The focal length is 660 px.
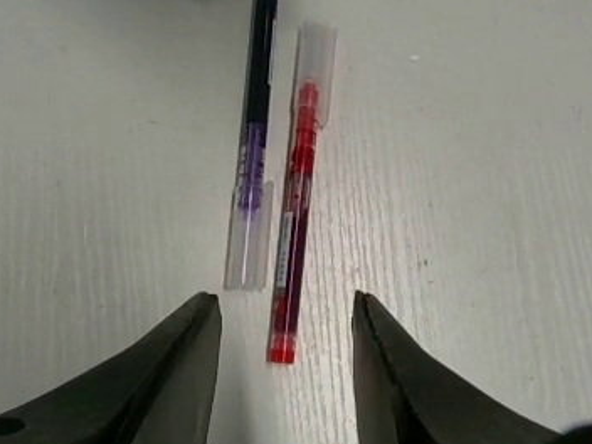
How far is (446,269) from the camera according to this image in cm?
26.7

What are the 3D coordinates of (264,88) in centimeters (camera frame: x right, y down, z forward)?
(-1.3, -5.4, 27.1)

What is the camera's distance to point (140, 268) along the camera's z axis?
0.254 meters

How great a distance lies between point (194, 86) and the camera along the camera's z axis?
0.274 m

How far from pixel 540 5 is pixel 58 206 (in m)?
0.229

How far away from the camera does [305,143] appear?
265 mm

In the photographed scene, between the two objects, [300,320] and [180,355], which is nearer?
[180,355]

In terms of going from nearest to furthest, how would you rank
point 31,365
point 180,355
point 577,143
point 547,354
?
point 180,355 → point 31,365 → point 547,354 → point 577,143

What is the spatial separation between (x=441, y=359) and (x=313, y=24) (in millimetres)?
150

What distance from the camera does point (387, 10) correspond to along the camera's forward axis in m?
0.291

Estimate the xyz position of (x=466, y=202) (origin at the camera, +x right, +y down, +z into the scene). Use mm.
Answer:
(72, -8, 275)

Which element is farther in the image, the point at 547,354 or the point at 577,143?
the point at 577,143

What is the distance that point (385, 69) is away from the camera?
11.20 inches

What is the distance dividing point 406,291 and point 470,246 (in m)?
0.034

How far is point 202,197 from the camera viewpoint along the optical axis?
0.865ft

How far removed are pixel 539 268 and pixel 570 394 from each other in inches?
2.07

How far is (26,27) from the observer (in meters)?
0.272

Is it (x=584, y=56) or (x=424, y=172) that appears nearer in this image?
(x=424, y=172)

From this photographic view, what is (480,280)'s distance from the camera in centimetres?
26.8

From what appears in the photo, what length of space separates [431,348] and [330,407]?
0.046m

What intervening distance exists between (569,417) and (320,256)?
11.9cm

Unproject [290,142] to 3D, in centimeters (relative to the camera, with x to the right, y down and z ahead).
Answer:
(-0.2, -3.3, 27.1)

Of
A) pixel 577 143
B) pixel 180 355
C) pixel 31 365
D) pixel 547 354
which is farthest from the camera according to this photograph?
pixel 577 143
